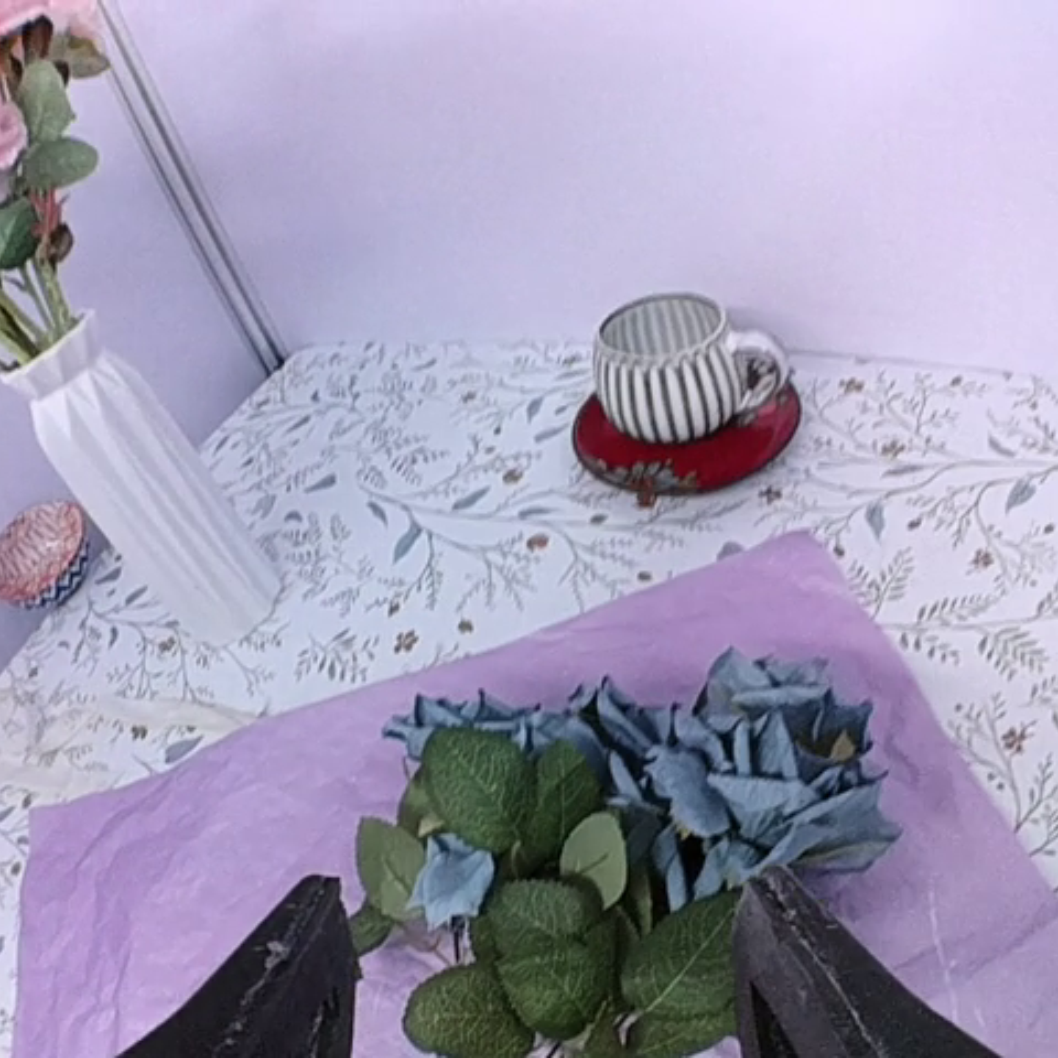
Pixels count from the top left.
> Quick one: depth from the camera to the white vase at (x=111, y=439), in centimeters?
Approximately 38.6 cm.
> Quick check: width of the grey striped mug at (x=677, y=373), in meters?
Approximately 0.105 m.
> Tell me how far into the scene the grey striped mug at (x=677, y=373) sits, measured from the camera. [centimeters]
Approximately 44.4 cm.
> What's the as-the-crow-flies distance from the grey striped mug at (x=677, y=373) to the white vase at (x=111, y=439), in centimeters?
Approximately 33.9 cm.
